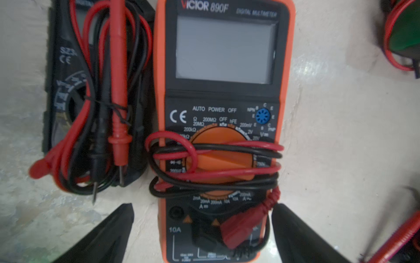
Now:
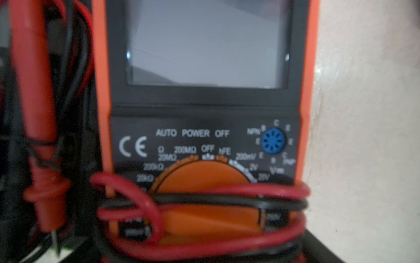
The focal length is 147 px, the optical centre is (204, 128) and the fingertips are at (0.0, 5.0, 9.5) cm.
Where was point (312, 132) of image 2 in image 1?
[292, 116]
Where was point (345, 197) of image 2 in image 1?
[313, 164]
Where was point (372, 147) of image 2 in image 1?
[334, 129]
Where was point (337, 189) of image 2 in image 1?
[308, 159]
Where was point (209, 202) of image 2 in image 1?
[223, 149]
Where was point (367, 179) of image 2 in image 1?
[329, 152]
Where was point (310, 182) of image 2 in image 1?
[289, 152]
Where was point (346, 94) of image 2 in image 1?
[318, 89]
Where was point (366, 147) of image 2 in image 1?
[330, 129]
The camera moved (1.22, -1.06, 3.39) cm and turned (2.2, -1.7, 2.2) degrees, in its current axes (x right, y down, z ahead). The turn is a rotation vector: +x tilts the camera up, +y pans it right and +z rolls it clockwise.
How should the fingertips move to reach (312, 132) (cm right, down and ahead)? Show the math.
Same point in image 1: (292, 116)
Lens distortion: small
Without the rotation = (292, 116) rotated by (-2.2, 1.7, -2.2) degrees = (297, 118)
Disparity in x = 297 - 312 = -15 px
Pixels from centre = 297 - 204 = 93 px
Depth = (focal length · move right - pixels from centre · move ahead) / disparity = (147 · 1.22 - 93 · 3.39) / (-15) = (179.34 - 315.27) / (-15) = -135.93 / (-15) = 9.1 cm
Right of the camera = (x - centre x) · depth / focal length = (312 - 204) · 9.1 / 147 = 6.7 cm
Down from the camera = (y - centre y) · depth / focal length = (132 - 128) · 9.1 / 147 = 0.2 cm
From the fingertips = (right, down, depth) - fingertips = (6.7, 0.2, 9.1) - (0.0, 5.0, 9.5) = (6.7, -4.8, -0.4) cm
Between the fingers? no
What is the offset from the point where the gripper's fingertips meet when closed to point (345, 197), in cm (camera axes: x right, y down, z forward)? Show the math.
Same point in image 1: (313, 164)
Lens distortion: small, but non-square pixels can throw off triangulation
Depth ≈ 10.0 cm
Right of the camera ≈ 9.6 cm
Down from the camera ≈ 4.4 cm
From the fingertips = (right, down, depth) - fingertips = (9.6, 4.4, 10.0) - (0.0, 5.0, 9.5) = (9.6, -0.6, 0.5) cm
Between the fingers? no
